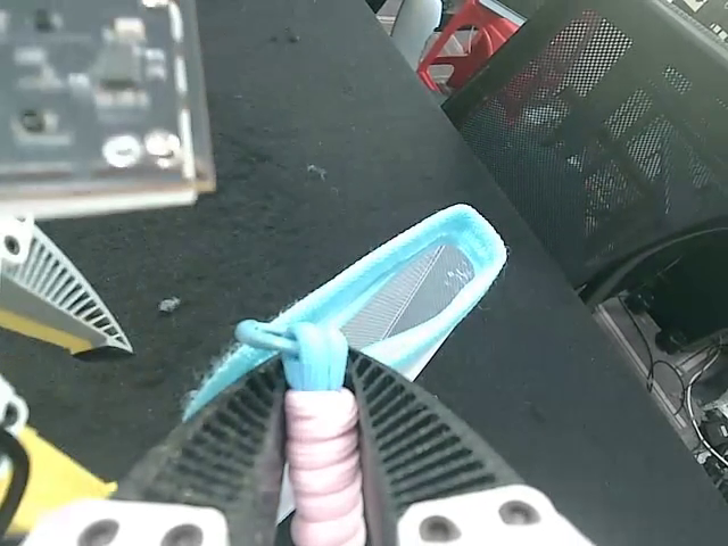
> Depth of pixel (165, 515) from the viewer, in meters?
0.072 m
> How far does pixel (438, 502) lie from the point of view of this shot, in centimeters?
7.7 cm
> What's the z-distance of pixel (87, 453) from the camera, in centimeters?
28.5 cm
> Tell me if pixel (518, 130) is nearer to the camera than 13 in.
no
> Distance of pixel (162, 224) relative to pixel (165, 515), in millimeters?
329 mm
